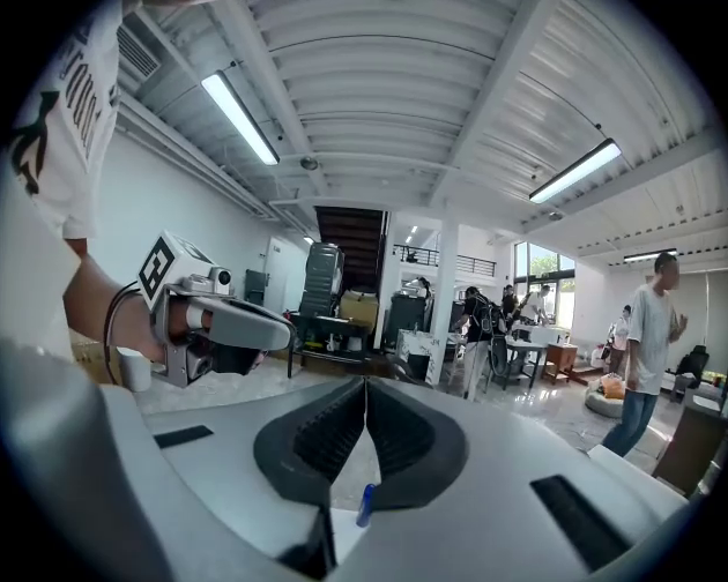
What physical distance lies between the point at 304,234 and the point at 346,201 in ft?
6.655

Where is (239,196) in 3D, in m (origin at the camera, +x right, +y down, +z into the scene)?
(-2.041, -1.546, 2.305)

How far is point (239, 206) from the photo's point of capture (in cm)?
267.4

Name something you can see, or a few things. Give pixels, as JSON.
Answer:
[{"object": "bottle", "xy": [366, 504]}]

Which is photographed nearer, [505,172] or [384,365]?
[505,172]

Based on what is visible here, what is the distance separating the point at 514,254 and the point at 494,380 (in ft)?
20.691

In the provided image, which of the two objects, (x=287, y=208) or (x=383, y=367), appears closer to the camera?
(x=383, y=367)

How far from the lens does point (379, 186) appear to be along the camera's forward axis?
252.1cm

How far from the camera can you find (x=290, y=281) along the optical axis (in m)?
5.073

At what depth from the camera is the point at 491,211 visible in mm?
2484

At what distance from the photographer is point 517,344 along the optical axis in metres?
2.291

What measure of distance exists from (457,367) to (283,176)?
423.8 centimetres

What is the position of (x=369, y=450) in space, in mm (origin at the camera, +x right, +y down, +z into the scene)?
(42, 1309, 1132)

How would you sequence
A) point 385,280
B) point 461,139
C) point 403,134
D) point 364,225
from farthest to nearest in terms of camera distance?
1. point 364,225
2. point 385,280
3. point 403,134
4. point 461,139

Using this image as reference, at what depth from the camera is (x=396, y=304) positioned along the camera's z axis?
9.435 feet

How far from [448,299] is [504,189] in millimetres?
1826

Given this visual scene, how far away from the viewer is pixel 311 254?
9.387 feet

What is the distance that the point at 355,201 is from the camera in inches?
102.47
